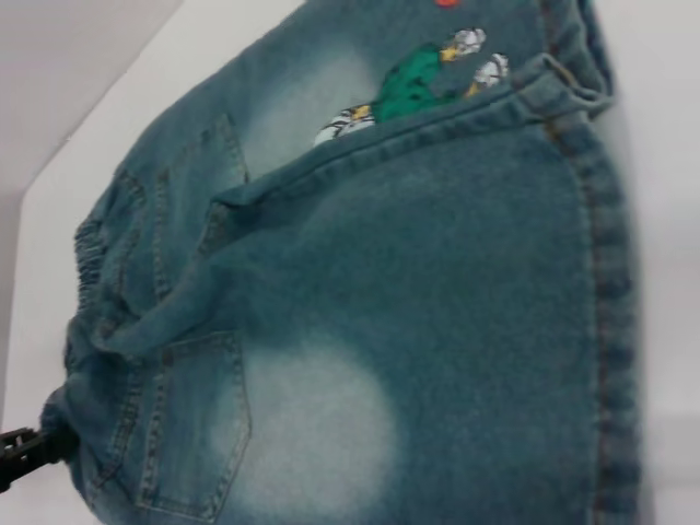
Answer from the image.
### What distance separates the spot at (432, 83) from the camera? Give it in mm. Roughly is fine.
I'd say 325 mm.

### In terms of distance to the camera, which is greater: the spot at (352, 153) or the spot at (140, 356)?
The spot at (140, 356) sits farther back.

### Give the depth of the spot at (471, 350) relative to the camera. Give it in mm. Roughly is fine.
About 280 mm.

### distance from camera to the spot at (423, 217)? Give it in mm. Roughly is fine.
About 306 mm from the camera.

### Between the spot at (448, 208) and the spot at (232, 337), which is at greater depth?
The spot at (232, 337), it's more distant.

### Q: distance between the spot at (140, 356) and the spot at (423, 217)? Give it in mm. Roughly is fine.
They're about 272 mm apart.

